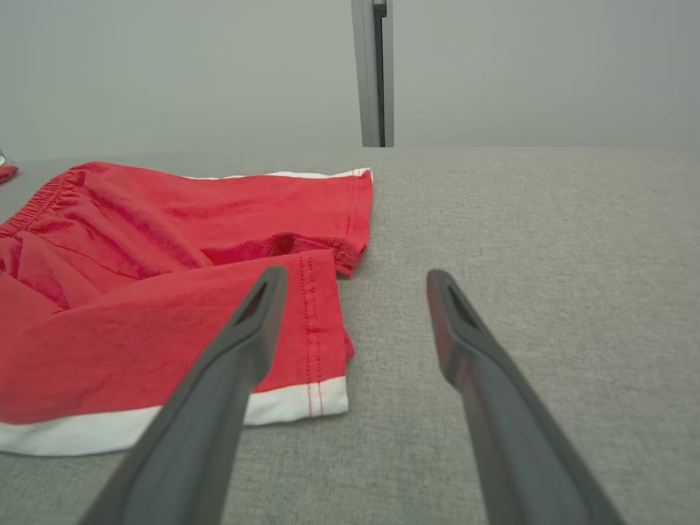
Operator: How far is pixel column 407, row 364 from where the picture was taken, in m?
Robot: 0.176 m
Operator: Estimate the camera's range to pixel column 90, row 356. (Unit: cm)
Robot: 16.6 cm
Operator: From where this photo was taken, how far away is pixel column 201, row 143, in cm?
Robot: 77.6 cm
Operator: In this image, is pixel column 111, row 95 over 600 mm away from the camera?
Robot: Yes
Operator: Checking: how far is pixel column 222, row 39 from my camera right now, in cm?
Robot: 63.3 cm
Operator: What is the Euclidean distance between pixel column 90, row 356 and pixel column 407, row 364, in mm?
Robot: 149 mm
